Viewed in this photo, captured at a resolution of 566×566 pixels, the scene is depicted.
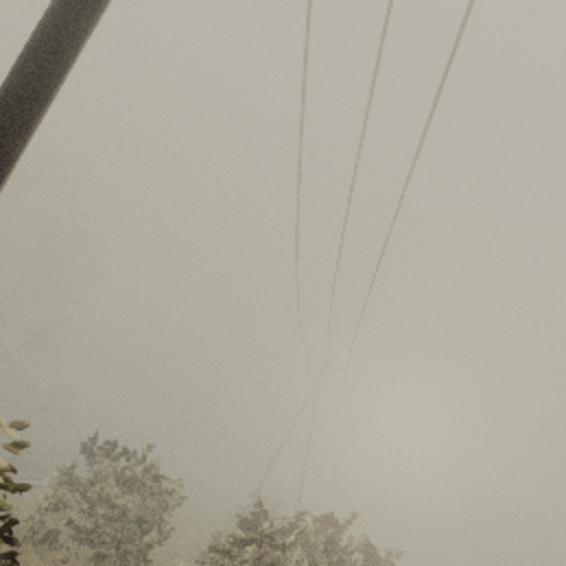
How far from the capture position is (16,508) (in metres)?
17.2

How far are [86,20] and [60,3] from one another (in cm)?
15

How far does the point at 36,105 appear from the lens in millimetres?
3997

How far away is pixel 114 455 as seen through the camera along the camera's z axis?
14.2 m

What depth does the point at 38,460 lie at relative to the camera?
28.6 metres

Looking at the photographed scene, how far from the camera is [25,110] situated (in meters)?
3.96

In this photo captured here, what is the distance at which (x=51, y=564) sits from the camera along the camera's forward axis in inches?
508

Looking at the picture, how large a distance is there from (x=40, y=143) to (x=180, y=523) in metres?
31.9

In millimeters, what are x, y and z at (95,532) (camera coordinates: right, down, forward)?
(-3654, 4897, 12914)
